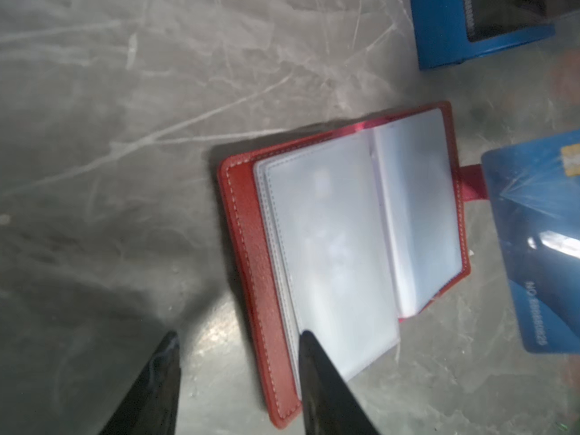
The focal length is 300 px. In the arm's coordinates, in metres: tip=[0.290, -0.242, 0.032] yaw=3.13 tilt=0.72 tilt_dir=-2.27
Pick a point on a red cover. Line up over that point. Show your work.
Red cover: pixel (236, 176)
Where the gripper would land: (219, 322)
Gap right in the picture ≈ 0.002 m
Gap up in the picture ≈ 0.052 m
Picture right, in the arm's axes = (cos(yaw), sin(yaw)) = (cos(3.13), sin(3.13)) = (-1.000, 0.012)
Picture up, in the arm's axes = (-sin(yaw), cos(yaw)) = (-0.012, -1.000)
Move = gap right · picture right + gap up · picture up = 0.002 · (-1.000, 0.012) + 0.052 · (-0.012, -1.000) = (-0.003, -0.052) m
Goal = tip + move = (0.290, -0.242) + (-0.003, -0.052) = (0.287, -0.294) m
Distance to move = √((-0.003)² + (-0.052)²) = 0.052 m
Lined up before the move (within 0.02 m)? 0.052 ≥ 0.02, so no
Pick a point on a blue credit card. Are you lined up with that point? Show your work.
Blue credit card: pixel (571, 183)
Where the gripper would land: (219, 322)
Gap right in the picture ≈ 0.137 m
Gap up in the picture ≈ 0.050 m
Picture right, in the arm's axes = (cos(yaw), sin(yaw)) = (cos(3.13), sin(3.13)) = (-1.000, 0.012)
Picture up, in the arm's axes = (-sin(yaw), cos(yaw)) = (-0.012, -1.000)
Move = gap right · picture right + gap up · picture up = 0.137 · (-1.000, 0.012) + 0.050 · (-0.012, -1.000) = (-0.138, -0.048) m
Goal = tip + move = (0.290, -0.242) + (-0.138, -0.048) = (0.152, -0.290) m
Distance to move = √((-0.138)² + (-0.048)²) = 0.146 m
Lined up (within 0.02 m)? 0.146 ≥ 0.02, so no
